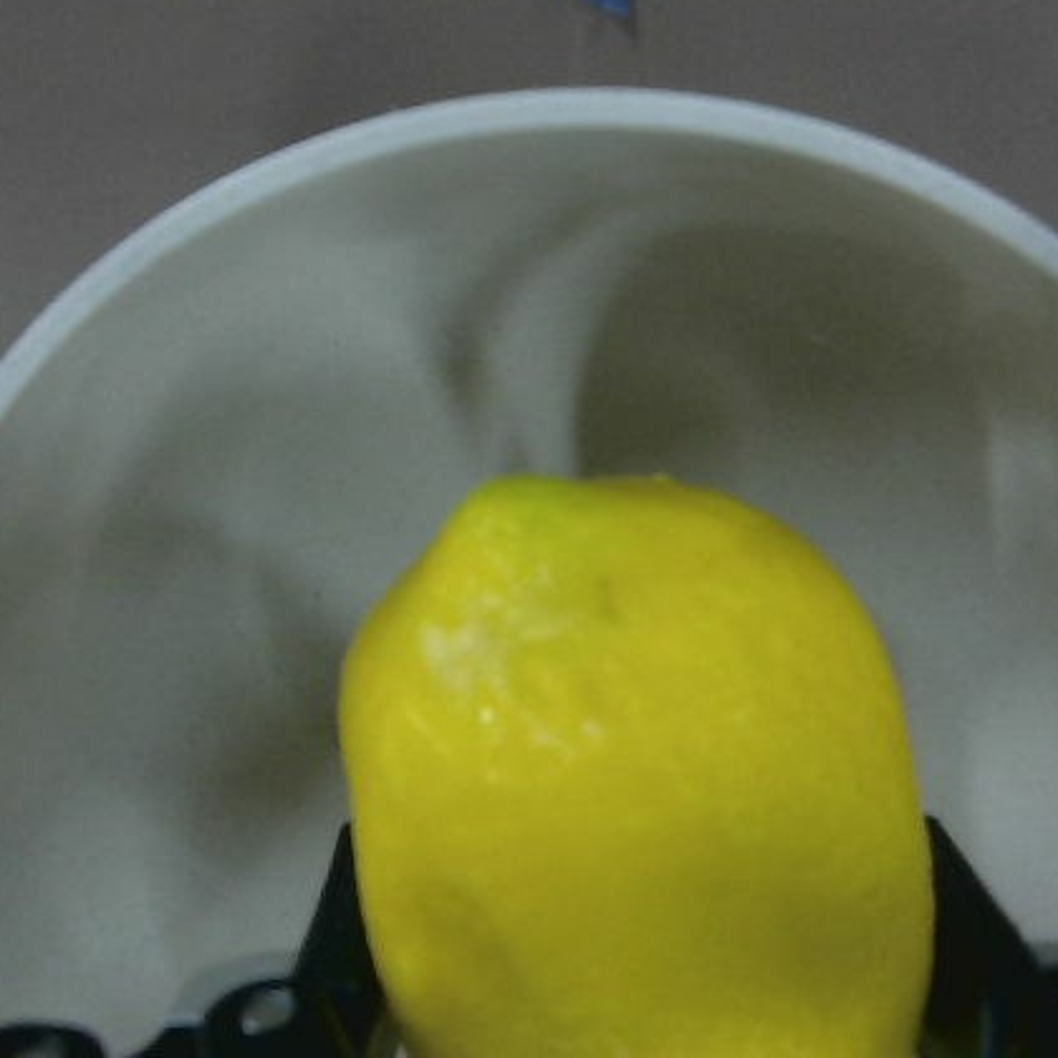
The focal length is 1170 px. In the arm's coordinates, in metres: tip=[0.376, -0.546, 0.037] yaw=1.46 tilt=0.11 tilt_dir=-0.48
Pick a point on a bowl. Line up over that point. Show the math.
Bowl: at (741, 299)
Going straight down, the gripper lands at: (632, 737)
Gap right in the image ≈ 0.015 m
Gap up in the image ≈ 0.076 m
Image right, in the arm's axes = (cos(yaw), sin(yaw)) = (cos(1.46), sin(1.46)) = (0.111, 0.994)
Image up, in the arm's axes = (-sin(yaw), cos(yaw)) = (-0.994, 0.111)
Move = gap right × image right + gap up × image up = 0.015 × (0.111, 0.994) + 0.076 × (-0.994, 0.111) = (-0.074, 0.023) m
Target = tip + move = (0.376, -0.546) + (-0.074, 0.023) = (0.302, -0.523) m
Distance to move = √((-0.074)² + 0.023²) = 0.077 m
Lined up before moving (within 0.02 m)? 0.077 ≥ 0.02, so no
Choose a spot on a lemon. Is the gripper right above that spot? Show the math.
Lemon: at (640, 824)
Going straight down, the gripper lands at: (632, 737)
Gap right in the image ≈ -0.001 m
Gap up in the image ≈ 0.031 m (measured in the arm's xy plane; from this camera angle, the point appears below the landing spot)
Image right, in the arm's axes = (cos(yaw), sin(yaw)) = (cos(1.46), sin(1.46)) = (0.111, 0.994)
Image up, in the arm's axes = (-sin(yaw), cos(yaw)) = (-0.994, 0.111)
Move = gap right × image right + gap up × image up = -0.001 × (0.111, 0.994) + 0.031 × (-0.994, 0.111) = (-0.031, 0.002) m
Target = tip + move = (0.376, -0.546) + (-0.031, 0.002) = (0.345, -0.544) m
Distance to move = √((-0.031)² + 0.002²) = 0.031 m
Lined up (within 0.02 m)? 0.031 ≥ 0.02, so no
